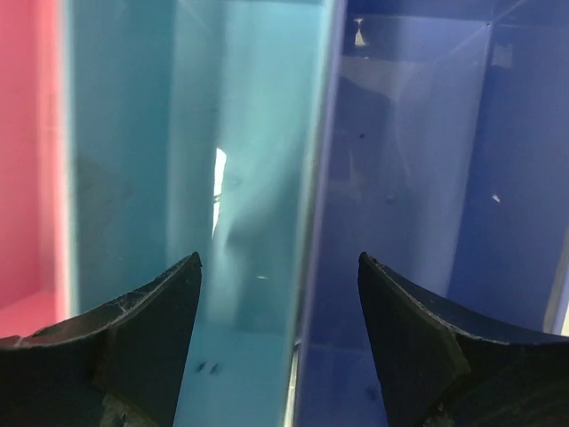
- From this vantage point, how far off is point column 338, row 122? Reply in plain English.
- It's roughly 16.4 centimetres from the lens.
- How far is point column 456, row 345 from where the picture was taken? Reply in plain English.
- Roughly 6.5 centimetres.
- Of point column 258, row 187 and point column 98, row 394, which is a longer way from the camera? Reply in plain English.
- That would be point column 258, row 187.
- Compared with point column 252, row 48, is point column 400, row 285 closer to the camera? Answer yes or no.
- Yes.
